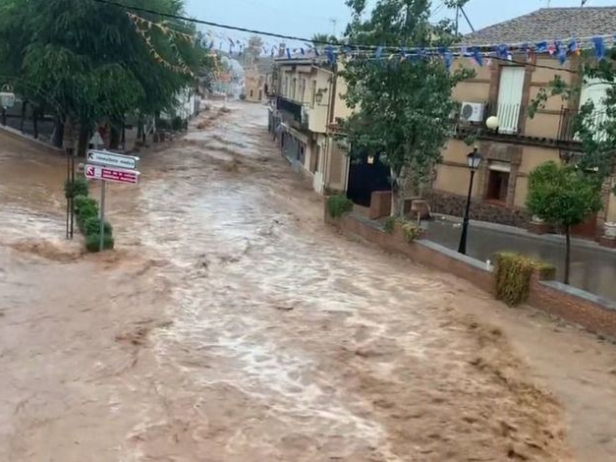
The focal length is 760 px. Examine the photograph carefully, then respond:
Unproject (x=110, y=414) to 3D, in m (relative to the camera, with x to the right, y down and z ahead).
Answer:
(-2.63, 2.44, 9.96)

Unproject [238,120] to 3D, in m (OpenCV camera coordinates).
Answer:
(-6.68, -10.59, 72.13)

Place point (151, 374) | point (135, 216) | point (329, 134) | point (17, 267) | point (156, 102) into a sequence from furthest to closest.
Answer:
point (156, 102)
point (329, 134)
point (135, 216)
point (17, 267)
point (151, 374)

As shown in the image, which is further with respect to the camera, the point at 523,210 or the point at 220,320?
the point at 523,210

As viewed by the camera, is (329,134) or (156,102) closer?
(329,134)

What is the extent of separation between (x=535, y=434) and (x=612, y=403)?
1.66 meters

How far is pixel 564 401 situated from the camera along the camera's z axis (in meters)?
10.9

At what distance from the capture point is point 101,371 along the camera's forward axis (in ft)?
37.1

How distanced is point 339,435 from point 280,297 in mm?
6103

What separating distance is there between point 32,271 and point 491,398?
10239 millimetres

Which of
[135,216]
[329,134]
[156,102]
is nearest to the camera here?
[135,216]

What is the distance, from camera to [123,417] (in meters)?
9.91

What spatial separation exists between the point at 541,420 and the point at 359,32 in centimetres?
1380

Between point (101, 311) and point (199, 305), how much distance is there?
193cm

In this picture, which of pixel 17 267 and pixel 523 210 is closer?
pixel 17 267

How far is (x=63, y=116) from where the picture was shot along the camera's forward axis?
33373 millimetres

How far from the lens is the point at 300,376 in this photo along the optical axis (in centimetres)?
1160

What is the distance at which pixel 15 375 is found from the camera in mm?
11025

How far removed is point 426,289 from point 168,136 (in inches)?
1381

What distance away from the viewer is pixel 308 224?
24.2m

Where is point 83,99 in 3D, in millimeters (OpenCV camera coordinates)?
(-9400, -5484, 31167)

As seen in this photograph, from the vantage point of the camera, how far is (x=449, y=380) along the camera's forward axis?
11676 mm

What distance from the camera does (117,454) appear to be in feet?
29.4
